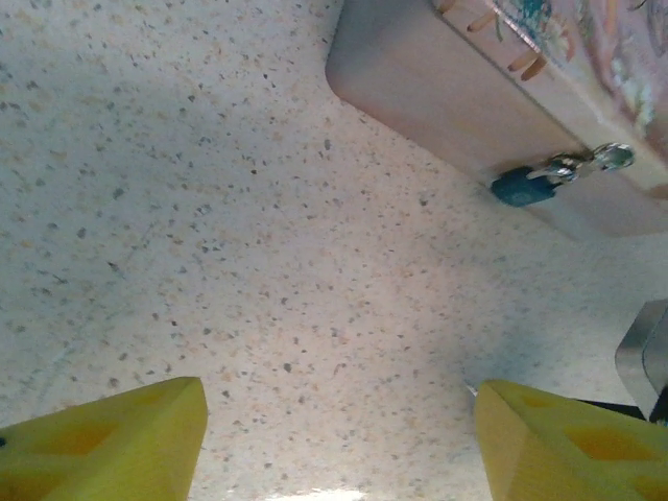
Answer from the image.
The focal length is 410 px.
Q: Is the gap between the gripper fingertips and the padlock at pixel [519, 185] larger than 30 centimeters, measured in a straight line?
A: no
Q: Which side should the pink tin at pixel [449, 93] be moved toward, right or left in this photo, to come in line with the gripper?
A: left
Q: which way does the pink tin at pixel [449, 93] move in the image to get to the padlock at pixel [519, 185], up or down?
A: down
